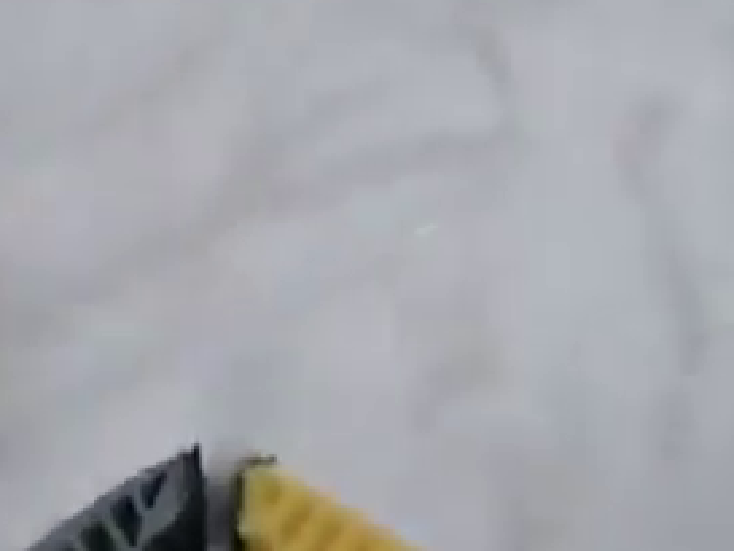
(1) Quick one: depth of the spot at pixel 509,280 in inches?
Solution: 7.4
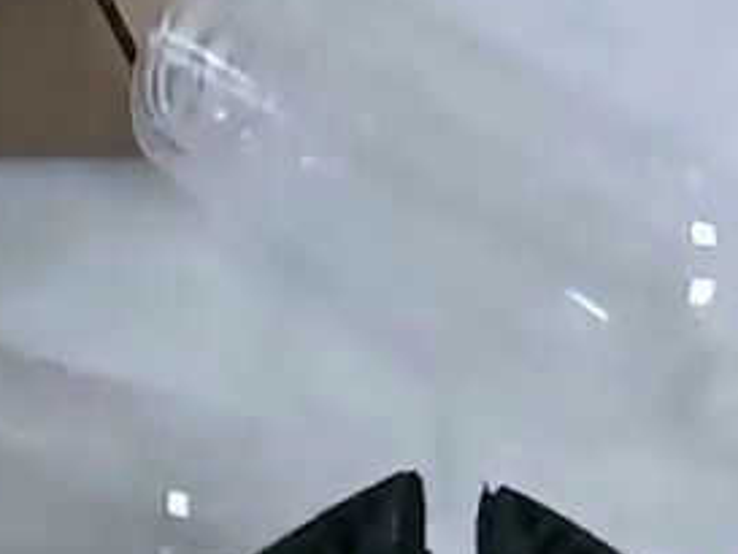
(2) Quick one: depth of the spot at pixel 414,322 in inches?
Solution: 8.0
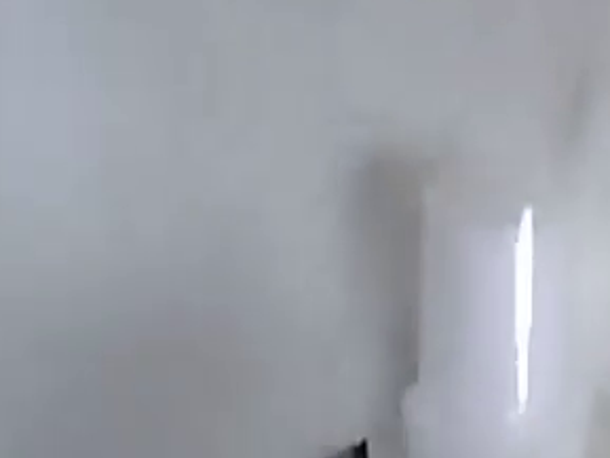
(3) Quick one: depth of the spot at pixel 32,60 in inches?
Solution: 4.8
